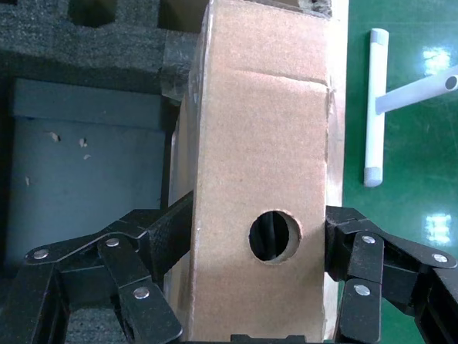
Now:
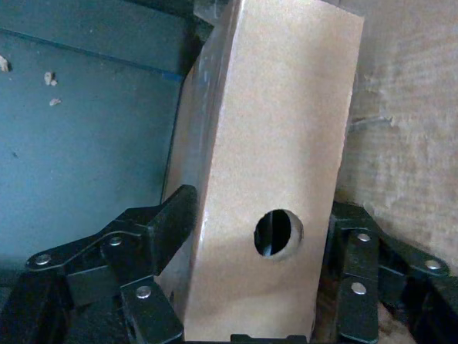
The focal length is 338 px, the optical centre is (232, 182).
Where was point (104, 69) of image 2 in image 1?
[115, 132]
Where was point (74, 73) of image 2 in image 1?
[97, 137]
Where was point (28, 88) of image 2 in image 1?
[70, 150]
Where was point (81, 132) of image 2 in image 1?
[104, 173]
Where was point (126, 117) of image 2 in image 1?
[132, 160]
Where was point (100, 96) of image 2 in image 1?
[114, 149]
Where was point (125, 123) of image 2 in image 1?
[132, 163]
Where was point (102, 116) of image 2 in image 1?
[117, 161]
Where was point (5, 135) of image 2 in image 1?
[59, 180]
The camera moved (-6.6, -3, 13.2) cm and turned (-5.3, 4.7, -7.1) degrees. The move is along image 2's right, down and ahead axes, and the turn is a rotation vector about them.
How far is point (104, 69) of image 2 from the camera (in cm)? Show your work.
In image 1: (115, 132)
Lens distortion: small
Without the rotation = (115, 132) rotated by (5.3, -4.7, 7.1) degrees = (90, 81)
Parallax in x = 90 - 104 = -14 px
Pixels from centre = 90 - 232 = -142 px
Depth = (focal length * move right - pixels from centre * move ahead) / parallax = (338 * (-6.6) - (-142) * 13.2) / (-14) = (-2230.8 - (-1874.4)) / (-14) = -356.4 / (-14) = 25.5 cm
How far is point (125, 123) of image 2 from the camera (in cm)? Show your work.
In image 1: (132, 163)
Lens distortion: small
Without the rotation = (132, 163) rotated by (5.3, -4.7, 7.1) degrees = (105, 116)
Parallax in x = 105 - 125 = -20 px
Pixels from centre = 105 - 232 = -127 px
Depth = (focal length * move right - pixels from centre * move ahead) / parallax = (338 * (-6.6) - (-127) * 13.2) / (-20) = (-2230.8 - (-1676.4)) / (-20) = -554.4 / (-20) = 27.7 cm
